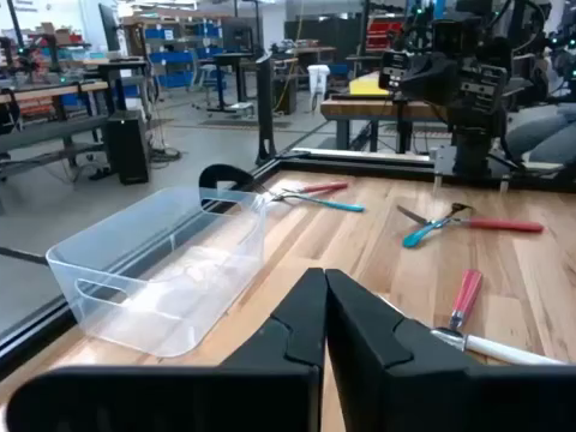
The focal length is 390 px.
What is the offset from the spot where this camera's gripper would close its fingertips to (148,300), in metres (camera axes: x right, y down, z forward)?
(-0.119, 0.045, 0.191)

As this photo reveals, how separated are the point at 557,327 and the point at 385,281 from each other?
0.525 feet

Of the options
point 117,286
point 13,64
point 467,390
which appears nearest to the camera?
point 467,390

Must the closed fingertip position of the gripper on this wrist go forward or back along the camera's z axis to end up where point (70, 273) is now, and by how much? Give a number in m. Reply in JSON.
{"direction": "forward", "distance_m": 0.209}

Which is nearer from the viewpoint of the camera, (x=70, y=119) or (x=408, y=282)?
(x=408, y=282)

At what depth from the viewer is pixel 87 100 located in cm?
398.1

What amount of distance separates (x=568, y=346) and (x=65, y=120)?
4.287m

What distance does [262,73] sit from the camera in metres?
3.550

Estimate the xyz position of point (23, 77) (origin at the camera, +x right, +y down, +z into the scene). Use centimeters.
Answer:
(-232.1, -121.5, 340.7)

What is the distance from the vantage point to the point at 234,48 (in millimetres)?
5319

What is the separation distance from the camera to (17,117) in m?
3.162

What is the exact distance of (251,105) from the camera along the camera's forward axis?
6.150m

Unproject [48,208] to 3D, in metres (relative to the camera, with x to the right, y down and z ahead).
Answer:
(-1.914, -0.062, 3.105)

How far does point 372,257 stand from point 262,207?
149 millimetres

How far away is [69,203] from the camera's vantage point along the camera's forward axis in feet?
10.501

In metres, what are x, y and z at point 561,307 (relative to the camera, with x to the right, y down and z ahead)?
(0.263, 0.088, 0.367)

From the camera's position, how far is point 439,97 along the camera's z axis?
52.2 cm

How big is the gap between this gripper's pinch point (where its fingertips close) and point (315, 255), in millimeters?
377

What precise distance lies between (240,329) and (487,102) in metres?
0.423

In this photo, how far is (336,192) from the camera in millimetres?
682

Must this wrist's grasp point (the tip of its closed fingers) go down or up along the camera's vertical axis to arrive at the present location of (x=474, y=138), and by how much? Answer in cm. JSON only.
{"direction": "up", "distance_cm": 15.3}

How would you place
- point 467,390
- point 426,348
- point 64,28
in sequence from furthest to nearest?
point 64,28
point 426,348
point 467,390

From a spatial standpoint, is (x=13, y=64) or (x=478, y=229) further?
(x=13, y=64)

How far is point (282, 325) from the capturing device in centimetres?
7.0

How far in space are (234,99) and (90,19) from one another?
2468 mm

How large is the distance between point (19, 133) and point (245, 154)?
81.29 inches

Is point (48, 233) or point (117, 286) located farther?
point (48, 233)
